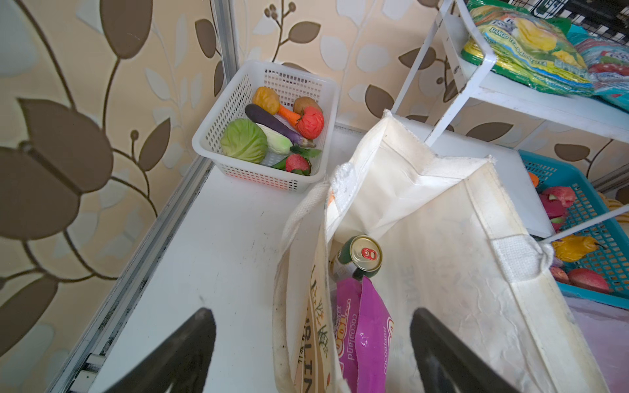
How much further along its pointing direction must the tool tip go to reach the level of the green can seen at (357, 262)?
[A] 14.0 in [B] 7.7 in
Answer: [B] 7.7 in
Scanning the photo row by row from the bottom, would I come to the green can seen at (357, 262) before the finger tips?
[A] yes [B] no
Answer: [B] no
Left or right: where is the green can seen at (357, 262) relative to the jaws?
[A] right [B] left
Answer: [A] right
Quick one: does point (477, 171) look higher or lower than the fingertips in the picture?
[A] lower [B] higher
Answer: [B] higher
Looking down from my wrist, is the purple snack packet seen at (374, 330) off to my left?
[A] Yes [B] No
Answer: [B] No
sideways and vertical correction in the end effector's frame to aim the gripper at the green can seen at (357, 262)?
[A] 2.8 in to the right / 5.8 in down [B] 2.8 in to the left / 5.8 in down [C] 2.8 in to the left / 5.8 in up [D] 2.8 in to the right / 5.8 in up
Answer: [A] 2.8 in to the right / 5.8 in down
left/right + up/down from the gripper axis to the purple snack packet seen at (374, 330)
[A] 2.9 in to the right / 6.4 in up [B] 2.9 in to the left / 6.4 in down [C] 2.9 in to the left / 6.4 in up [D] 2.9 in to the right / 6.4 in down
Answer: [D] 2.9 in to the right / 6.4 in down
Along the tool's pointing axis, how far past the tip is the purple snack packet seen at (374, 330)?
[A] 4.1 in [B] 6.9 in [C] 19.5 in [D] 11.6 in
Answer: [A] 4.1 in
